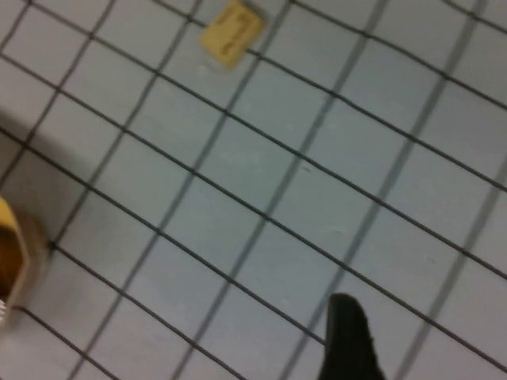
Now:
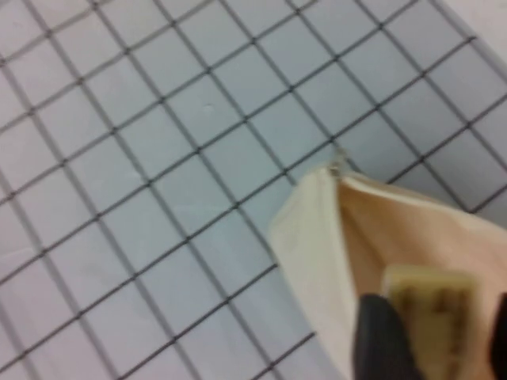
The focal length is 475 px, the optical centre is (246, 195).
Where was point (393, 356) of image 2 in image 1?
on the gripper
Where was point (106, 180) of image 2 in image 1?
out of view
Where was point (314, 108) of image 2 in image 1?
out of view
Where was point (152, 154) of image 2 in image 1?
out of view
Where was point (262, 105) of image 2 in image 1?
out of view
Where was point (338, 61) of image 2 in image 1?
out of view
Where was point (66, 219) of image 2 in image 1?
out of view
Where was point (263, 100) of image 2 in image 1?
out of view
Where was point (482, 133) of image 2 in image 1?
out of view
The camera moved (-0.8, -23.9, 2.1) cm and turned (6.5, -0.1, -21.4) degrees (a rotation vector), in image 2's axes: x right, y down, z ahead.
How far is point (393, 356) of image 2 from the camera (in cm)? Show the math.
Same point in image 1: it moves with the camera, so can't triangulate
Depth: about 8.4 cm
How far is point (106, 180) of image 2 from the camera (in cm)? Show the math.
Same point in image 1: out of view, so can't triangulate
Depth: about 33.8 cm
